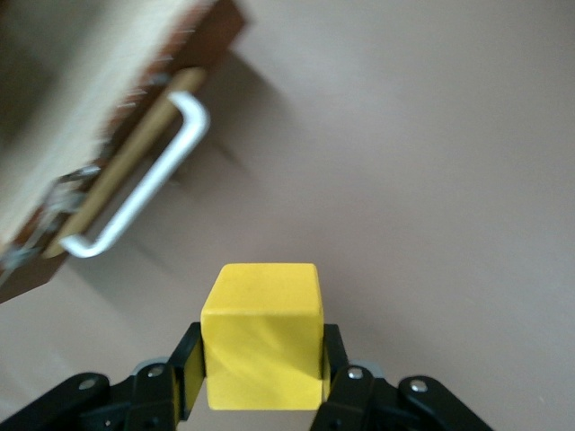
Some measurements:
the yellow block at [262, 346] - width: 0.048 m.
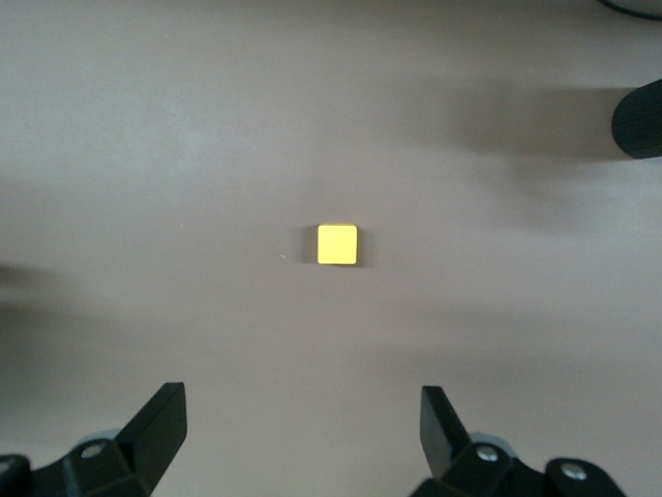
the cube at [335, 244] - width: 0.051 m.
